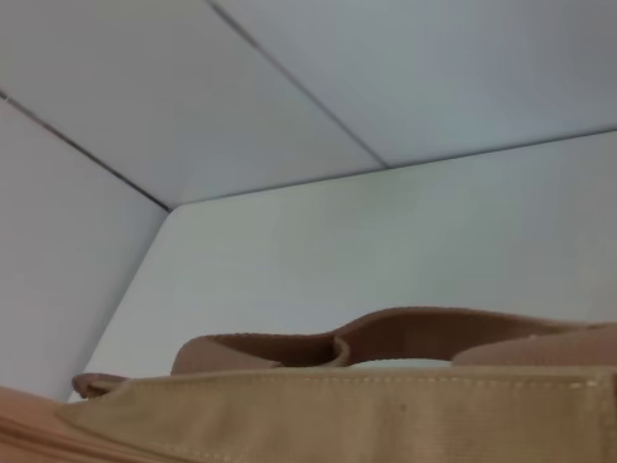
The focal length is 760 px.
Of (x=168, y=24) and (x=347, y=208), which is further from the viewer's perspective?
(x=347, y=208)

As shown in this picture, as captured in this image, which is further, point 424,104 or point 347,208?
point 347,208

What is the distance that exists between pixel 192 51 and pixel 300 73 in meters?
0.099

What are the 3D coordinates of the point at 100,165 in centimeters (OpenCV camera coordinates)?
(-25.3, -8.0, 94.6)

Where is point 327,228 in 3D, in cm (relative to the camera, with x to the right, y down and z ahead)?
(1.7, -0.2, 69.9)

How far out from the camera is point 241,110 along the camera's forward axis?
690 mm

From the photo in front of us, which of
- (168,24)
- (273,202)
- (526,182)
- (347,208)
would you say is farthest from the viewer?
(273,202)

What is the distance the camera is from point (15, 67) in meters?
0.798

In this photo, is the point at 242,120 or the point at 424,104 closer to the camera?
the point at 424,104

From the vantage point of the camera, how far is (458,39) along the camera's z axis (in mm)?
494

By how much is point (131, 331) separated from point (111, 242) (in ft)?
0.453

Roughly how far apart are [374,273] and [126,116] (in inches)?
13.26

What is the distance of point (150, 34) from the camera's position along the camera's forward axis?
639 millimetres

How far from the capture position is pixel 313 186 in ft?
2.497

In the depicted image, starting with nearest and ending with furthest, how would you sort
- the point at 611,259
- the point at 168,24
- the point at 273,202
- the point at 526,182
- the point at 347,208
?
1. the point at 611,259
2. the point at 526,182
3. the point at 168,24
4. the point at 347,208
5. the point at 273,202

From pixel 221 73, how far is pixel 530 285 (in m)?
0.317

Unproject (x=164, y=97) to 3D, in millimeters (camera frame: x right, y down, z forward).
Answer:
(-135, -126, 727)

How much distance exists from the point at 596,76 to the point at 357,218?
0.843ft

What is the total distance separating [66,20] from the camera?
674mm

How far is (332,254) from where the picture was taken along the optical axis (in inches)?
26.39

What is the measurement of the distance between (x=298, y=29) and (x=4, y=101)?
466 mm

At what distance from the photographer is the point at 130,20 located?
2.070 feet

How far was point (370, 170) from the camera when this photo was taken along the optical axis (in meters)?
0.699
